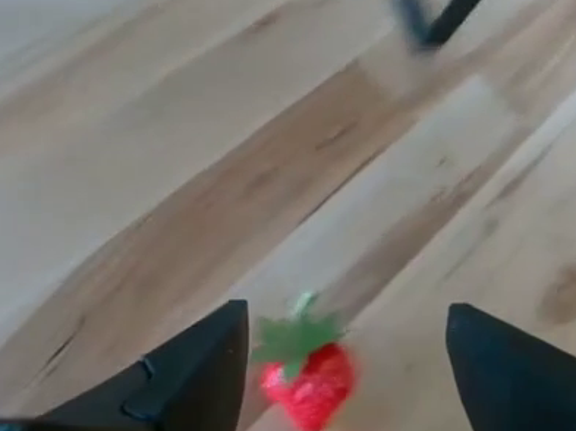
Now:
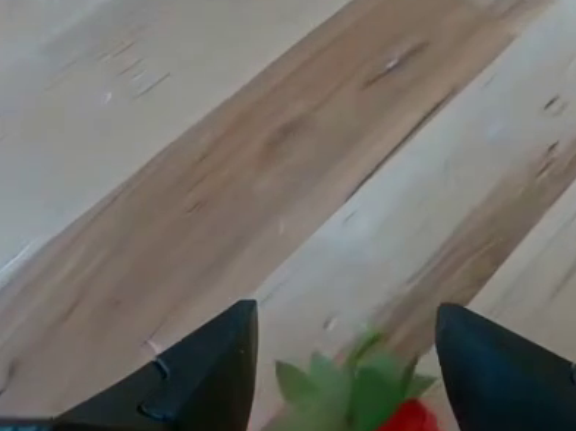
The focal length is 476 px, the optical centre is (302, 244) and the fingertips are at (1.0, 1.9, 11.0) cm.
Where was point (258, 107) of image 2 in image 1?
[241, 164]
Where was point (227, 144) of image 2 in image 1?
[220, 187]
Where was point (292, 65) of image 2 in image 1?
[265, 136]
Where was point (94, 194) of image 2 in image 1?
[130, 217]
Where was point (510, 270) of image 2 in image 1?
[408, 273]
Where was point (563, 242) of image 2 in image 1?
[444, 257]
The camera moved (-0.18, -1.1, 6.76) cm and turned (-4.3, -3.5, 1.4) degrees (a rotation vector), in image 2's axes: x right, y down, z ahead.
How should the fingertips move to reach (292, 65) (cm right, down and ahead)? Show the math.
Match in image 1: (265, 136)
Lens distortion: small
Corrected for the turn = (265, 136) rotated by (4.3, 3.5, -1.4) degrees = (291, 99)
Shift in y = 99 - 65 = 34 px
Pixels from centre = 99 - 244 = -145 px
Depth = (focal length * move down - pixels from centre * move ahead) / shift = (476 * (-1.1) - (-145) * 6.76) / 34 = (-523.6 - (-980.2)) / 34 = 456.6 / 34 = 13.4 cm
Right of the camera = (x - centre x) * depth / focal length = (292 - 302) * 13.4 / 476 = -0.3 cm
Down from the camera = (y - centre y) * depth / focal length = (65 - 244) * 13.4 / 476 = -5.0 cm
Offset = (right, down, depth) - fingertips = (-0.3, -5.0, 13.4) - (1.0, 1.9, 11.0) = (-1.3, -6.9, 2.4) cm
Between the fingers? no
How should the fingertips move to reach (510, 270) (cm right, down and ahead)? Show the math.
Match in image 1: (408, 273)
Lens distortion: small
Corrected for the turn = (408, 273) rotated by (4.3, 3.5, -1.4) degrees = (439, 234)
Shift in x = 439 - 510 = -71 px
Pixels from centre = 439 - 302 = 137 px
Depth = (focal length * move right - pixels from centre * move ahead) / shift = (476 * (-0.18) - 137 * 6.76) / (-71) = (-85.68 - 926.12) / (-71) = -1011.8 / (-71) = 14.3 cm
Right of the camera = (x - centre x) * depth / focal length = (510 - 302) * 14.3 / 476 = 6.2 cm
Down from the camera = (y - centre y) * depth / focal length = (270 - 244) * 14.3 / 476 = 0.8 cm
Offset = (right, down, depth) - fingertips = (6.2, 0.8, 14.3) - (1.0, 1.9, 11.0) = (5.2, -1.1, 3.3) cm
Between the fingers? no
